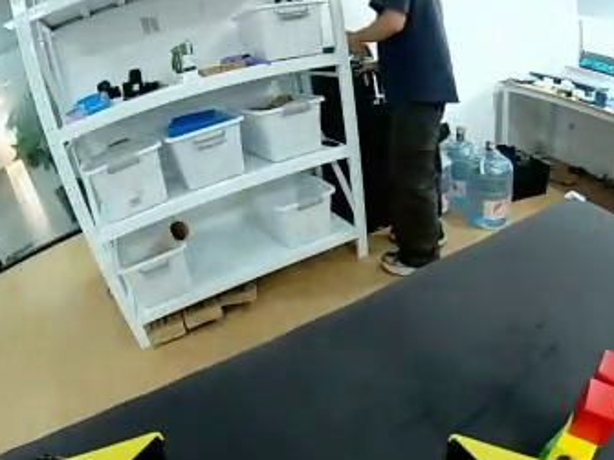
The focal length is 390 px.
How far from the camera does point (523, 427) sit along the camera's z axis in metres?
0.287

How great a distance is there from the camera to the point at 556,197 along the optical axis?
223.1cm

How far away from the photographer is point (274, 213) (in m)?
1.726

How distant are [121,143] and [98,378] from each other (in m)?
1.010

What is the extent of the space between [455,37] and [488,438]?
2.442m

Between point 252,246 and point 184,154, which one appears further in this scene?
point 252,246

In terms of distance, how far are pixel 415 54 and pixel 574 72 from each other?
5.959 ft

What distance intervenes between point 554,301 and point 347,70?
1.302m

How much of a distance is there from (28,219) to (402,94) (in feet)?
9.373

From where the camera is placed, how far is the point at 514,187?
2.128m

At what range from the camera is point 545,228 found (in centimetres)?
59.8

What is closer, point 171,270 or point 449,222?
point 171,270

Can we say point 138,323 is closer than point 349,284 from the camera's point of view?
Yes

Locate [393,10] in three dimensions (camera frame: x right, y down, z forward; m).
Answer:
(0.302, -0.806, 1.206)

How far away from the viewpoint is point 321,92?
6.086 ft

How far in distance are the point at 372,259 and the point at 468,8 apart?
178.1cm

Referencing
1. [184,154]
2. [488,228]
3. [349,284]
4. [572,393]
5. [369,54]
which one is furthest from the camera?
[488,228]

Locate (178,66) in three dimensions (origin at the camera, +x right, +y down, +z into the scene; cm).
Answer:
(-48.4, -65.0, 134.9)

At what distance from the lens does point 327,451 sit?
0.995 ft

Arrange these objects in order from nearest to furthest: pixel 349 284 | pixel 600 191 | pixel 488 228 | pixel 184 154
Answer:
pixel 184 154, pixel 349 284, pixel 488 228, pixel 600 191

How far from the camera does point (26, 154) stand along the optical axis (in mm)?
2354

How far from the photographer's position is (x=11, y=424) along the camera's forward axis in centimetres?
118.8

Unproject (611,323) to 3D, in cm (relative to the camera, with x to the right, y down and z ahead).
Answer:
(39.7, 10.0, 37.6)
